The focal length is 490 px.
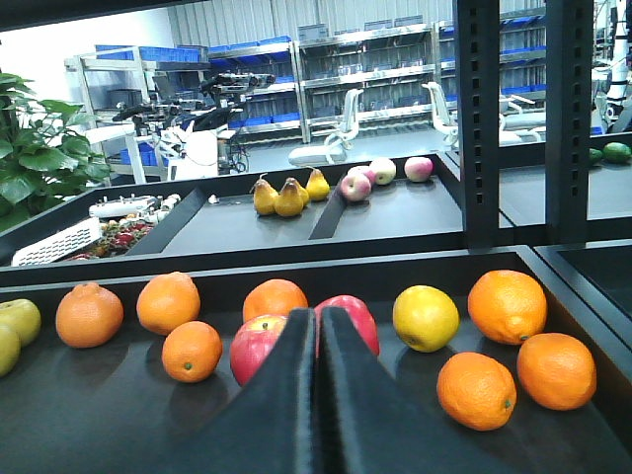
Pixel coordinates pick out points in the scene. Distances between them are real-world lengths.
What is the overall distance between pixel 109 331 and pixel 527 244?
68.7cm

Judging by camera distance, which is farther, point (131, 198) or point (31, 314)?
point (131, 198)

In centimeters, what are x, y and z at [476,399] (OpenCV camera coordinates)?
(14.6, 16.6, 46.1)

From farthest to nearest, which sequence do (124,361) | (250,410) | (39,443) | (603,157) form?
(603,157) → (124,361) → (39,443) → (250,410)

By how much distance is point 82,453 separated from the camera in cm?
52.8

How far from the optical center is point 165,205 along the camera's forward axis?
1.439 m

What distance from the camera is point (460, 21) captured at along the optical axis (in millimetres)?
679

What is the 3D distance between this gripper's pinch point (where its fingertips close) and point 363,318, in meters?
0.469

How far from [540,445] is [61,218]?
1364mm

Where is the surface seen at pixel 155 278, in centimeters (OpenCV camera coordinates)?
(-25.2, 8.8, 75.2)

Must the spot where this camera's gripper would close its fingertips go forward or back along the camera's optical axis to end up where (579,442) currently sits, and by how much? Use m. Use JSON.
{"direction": "forward", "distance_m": 0.338}

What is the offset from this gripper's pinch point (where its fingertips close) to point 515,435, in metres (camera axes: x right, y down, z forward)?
(0.188, 0.176, 0.355)

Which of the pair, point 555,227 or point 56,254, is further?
point 56,254

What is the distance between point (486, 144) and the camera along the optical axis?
0.727 m

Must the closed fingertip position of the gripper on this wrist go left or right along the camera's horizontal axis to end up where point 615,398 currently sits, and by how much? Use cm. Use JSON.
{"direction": "right", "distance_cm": 27.6}

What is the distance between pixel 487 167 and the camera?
2.421 ft

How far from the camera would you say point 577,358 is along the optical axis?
18.91 inches

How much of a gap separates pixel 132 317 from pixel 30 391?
188 millimetres

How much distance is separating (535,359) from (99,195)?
1463 mm

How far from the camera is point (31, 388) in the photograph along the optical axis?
65.7 centimetres

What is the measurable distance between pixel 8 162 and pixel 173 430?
201.7 centimetres

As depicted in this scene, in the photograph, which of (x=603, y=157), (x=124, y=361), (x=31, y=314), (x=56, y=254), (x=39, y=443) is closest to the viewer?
(x=39, y=443)

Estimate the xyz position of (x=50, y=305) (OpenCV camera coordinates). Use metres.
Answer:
(-0.451, 0.141, 0.825)

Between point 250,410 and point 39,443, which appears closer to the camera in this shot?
point 250,410

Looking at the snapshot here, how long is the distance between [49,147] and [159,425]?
6.743 ft

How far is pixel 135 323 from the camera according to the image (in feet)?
2.644

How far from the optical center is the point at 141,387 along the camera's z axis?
24.86 inches
